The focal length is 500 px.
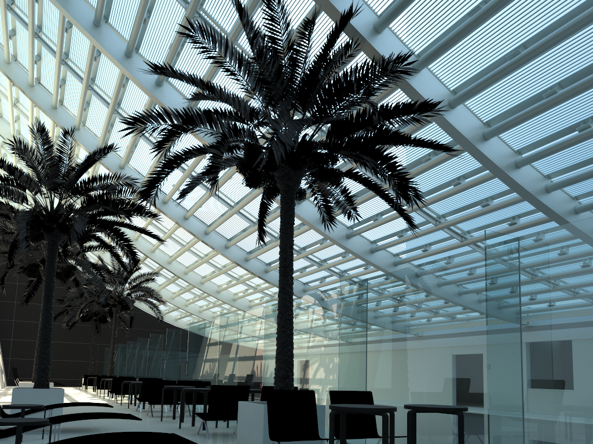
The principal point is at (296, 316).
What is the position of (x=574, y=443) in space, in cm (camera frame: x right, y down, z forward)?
(264, 122, 481)

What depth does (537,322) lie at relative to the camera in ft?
17.3

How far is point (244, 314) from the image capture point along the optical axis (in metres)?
12.7

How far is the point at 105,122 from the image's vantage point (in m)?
16.2

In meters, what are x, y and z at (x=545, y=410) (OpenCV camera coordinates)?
(2.52, 0.96, 5.11)

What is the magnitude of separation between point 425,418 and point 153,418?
7.20m

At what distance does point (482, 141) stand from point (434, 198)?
247cm

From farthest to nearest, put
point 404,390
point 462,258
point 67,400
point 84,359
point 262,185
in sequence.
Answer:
point 84,359 > point 67,400 > point 262,185 > point 404,390 > point 462,258

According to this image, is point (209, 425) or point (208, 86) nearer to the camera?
point (208, 86)

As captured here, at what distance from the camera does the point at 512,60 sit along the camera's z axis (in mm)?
8066

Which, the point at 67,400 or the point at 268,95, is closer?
the point at 268,95

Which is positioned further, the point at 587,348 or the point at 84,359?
the point at 84,359

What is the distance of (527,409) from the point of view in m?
5.29

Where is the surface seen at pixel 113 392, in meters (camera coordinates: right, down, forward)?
(-6.76, 2.85, 18.67)

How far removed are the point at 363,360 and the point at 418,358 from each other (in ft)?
3.95

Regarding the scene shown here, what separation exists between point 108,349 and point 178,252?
40.8 feet

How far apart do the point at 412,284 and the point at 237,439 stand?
3.55 metres

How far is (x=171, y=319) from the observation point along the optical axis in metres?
37.0

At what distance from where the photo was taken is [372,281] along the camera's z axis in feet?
26.1

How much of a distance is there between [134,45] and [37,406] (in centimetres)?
931

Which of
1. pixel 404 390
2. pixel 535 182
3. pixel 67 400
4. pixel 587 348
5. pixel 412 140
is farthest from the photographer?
pixel 67 400

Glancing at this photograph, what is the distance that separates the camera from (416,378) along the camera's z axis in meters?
6.86

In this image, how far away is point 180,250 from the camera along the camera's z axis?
22833 millimetres
